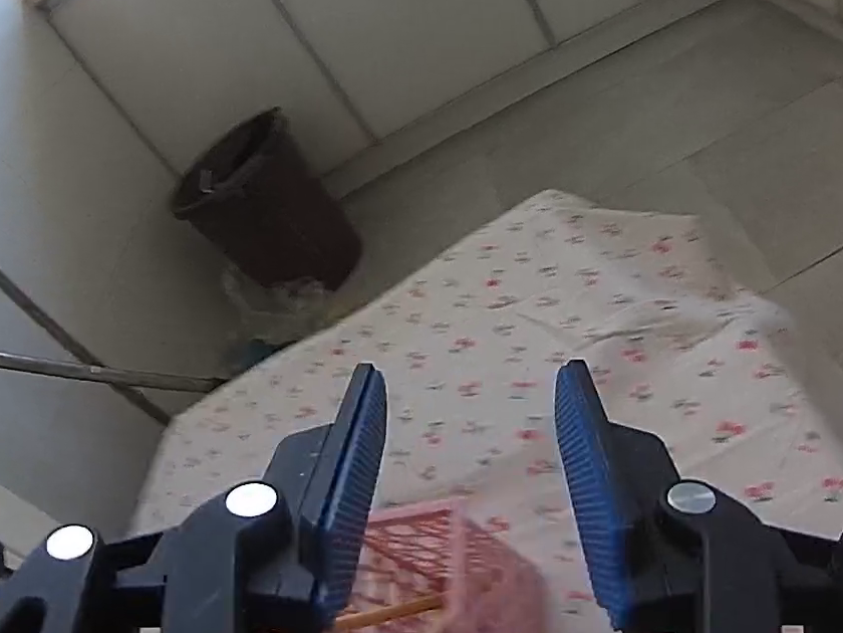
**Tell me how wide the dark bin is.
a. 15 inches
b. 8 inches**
b

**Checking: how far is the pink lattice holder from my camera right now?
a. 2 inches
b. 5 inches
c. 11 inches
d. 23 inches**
c

